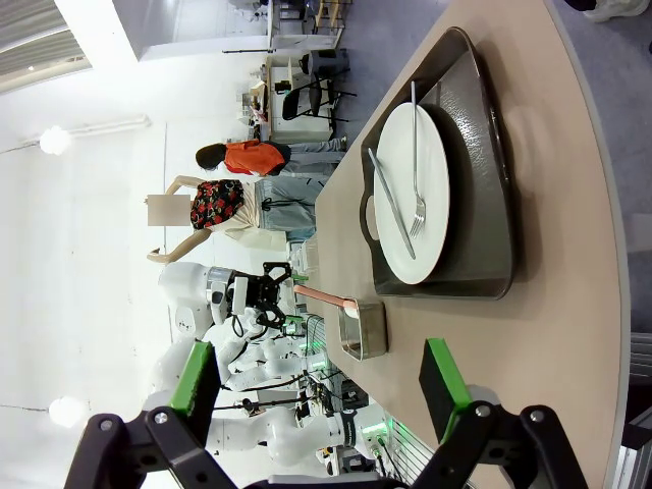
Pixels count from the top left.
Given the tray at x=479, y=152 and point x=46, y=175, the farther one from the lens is point x=46, y=175.
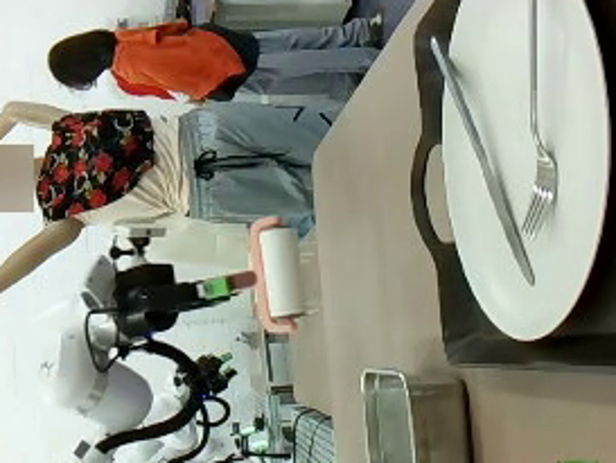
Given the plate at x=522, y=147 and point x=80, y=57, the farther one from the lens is point x=80, y=57.
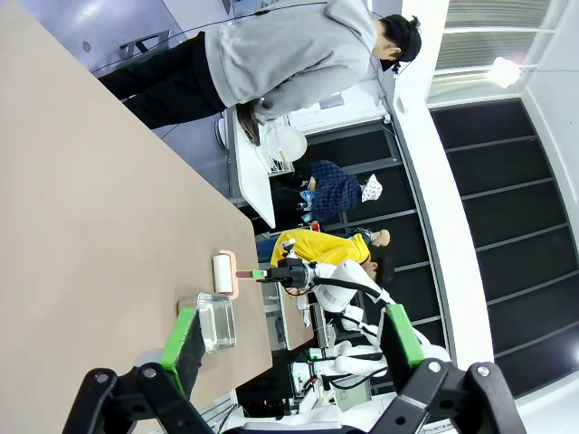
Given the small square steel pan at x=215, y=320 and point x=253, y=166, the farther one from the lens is point x=253, y=166.
